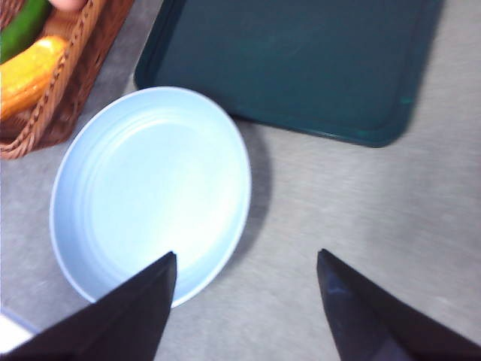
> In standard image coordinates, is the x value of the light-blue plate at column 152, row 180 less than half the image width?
yes
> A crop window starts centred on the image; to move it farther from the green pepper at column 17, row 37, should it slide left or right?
right
